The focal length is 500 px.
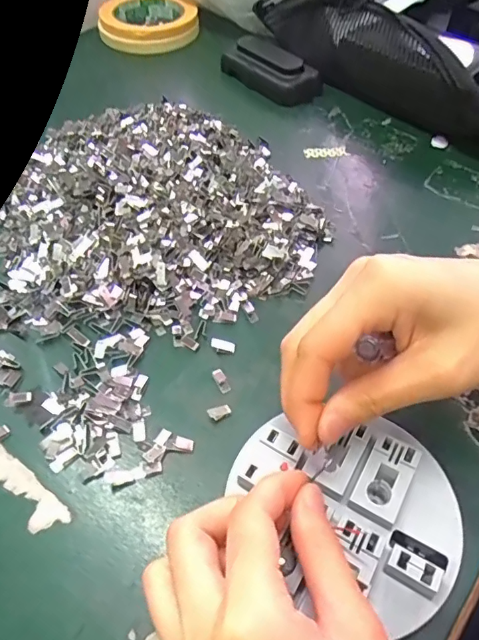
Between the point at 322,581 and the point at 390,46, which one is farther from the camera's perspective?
the point at 390,46

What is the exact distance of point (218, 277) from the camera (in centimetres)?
32.5

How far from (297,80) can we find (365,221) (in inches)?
7.21

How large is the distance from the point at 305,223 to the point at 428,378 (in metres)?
0.179

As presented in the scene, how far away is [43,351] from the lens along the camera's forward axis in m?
0.295

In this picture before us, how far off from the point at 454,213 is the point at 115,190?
24.7cm

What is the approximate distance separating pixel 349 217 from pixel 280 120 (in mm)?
146

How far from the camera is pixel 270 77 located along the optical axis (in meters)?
0.470

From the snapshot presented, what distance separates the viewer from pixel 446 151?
1.376 ft

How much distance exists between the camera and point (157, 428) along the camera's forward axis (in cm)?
26.6

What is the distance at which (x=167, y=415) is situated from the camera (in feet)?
0.888

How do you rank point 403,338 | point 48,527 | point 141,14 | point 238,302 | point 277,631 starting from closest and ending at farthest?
point 277,631 < point 403,338 < point 48,527 < point 238,302 < point 141,14

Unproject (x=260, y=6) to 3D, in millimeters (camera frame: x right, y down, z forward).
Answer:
(21, -313, 502)

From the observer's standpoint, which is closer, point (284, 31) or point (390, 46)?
point (390, 46)

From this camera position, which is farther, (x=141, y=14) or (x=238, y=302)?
(x=141, y=14)

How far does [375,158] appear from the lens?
41.5cm

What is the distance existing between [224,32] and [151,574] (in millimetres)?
577

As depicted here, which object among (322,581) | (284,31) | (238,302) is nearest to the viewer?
(322,581)

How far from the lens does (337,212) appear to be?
14.63 inches

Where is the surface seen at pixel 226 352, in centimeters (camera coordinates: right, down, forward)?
(-0.8, 1.9, 29.5)

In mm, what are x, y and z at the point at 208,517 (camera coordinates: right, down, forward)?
(-12, 77, 199)

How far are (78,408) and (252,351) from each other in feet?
0.333

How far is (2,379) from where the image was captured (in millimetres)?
284
